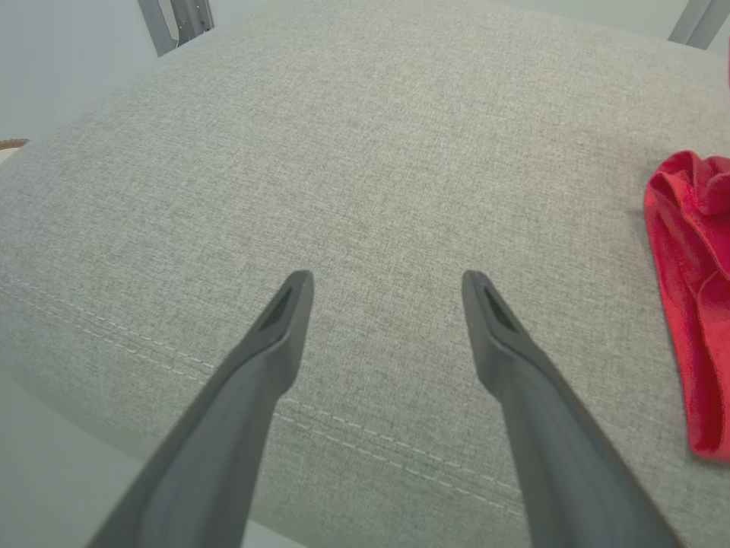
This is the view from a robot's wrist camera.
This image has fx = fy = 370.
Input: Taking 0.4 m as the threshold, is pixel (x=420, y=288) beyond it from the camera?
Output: no
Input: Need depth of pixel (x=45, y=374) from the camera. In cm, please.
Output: It's 19.4 cm away.
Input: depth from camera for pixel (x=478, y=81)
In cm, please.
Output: The depth is 25.0 cm.
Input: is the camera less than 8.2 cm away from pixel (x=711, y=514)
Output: no
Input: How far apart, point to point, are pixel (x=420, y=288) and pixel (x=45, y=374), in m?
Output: Around 0.201 m.
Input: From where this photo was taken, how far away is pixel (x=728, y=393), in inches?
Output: I'd say 5.0 in.
